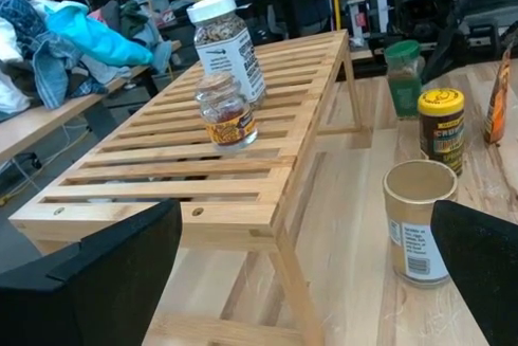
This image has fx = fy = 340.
By my estimate, the tan-lidded jar at (422, 181) is 32 cm from the camera.
Projected onto the approach axis, the distance from the fingertips to the yellow-lidded jar at (440, 101) comes to 30 cm.
To bring the tool in line with the yellow-lidded jar at (440, 101), nudge it right.
